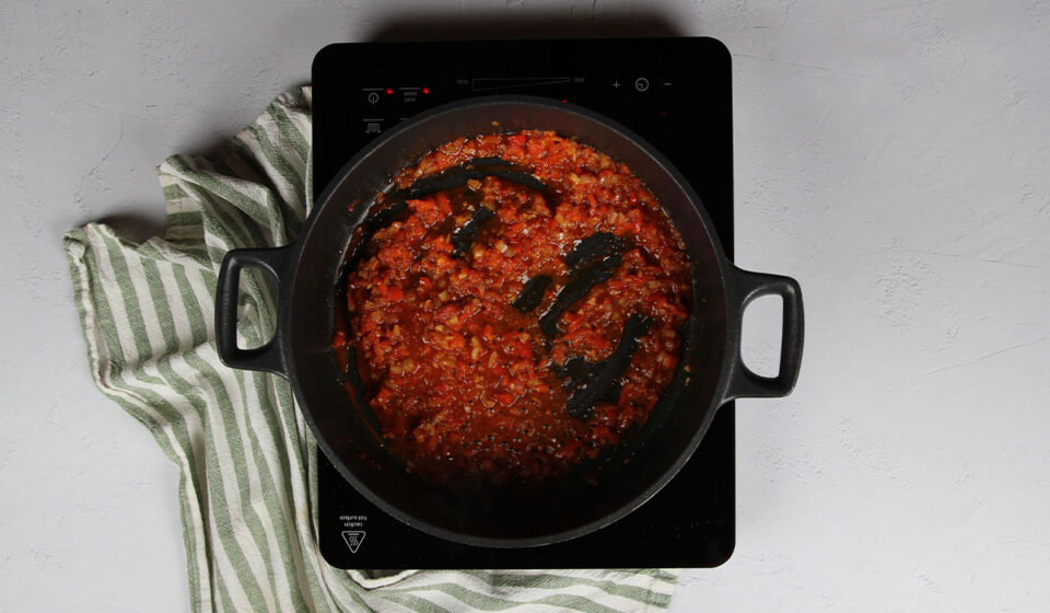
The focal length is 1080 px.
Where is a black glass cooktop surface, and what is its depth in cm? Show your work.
Position in the image: (623, 95)
Edges: (532, 43), (571, 564)
Size in the image = √((571 − 532)² + (564 − 43)²) = 522 px
Physical size ≈ 34.6 cm
Depth = focal length × physical size ÷ size in the image = 1080 × 34.6 ÷ 522 = 71.6 cm
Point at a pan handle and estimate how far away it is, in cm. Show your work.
Position in the image: (788, 340)
Edges: (761, 397), (769, 275)
Size in the image = √((769 − 761)² + (397 − 275)²) = 122 px
Physical size ≈ 7.3 cm
Depth = focal length × physical size ÷ size in the image = 1080 × 7.3 ÷ 122 = 64.6 cm
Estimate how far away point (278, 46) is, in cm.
75.3
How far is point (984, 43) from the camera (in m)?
0.747
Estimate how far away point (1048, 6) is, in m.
0.748
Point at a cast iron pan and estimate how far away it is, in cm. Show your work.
Position in the image: (605, 473)
Edges: (216, 307), (797, 372)
Size in the image = √((797 − 216)² + (372 − 307)²) = 585 px
Physical size ≈ 38.6 cm
Depth = focal length × physical size ÷ size in the image = 1080 × 38.6 ÷ 585 = 71.3 cm
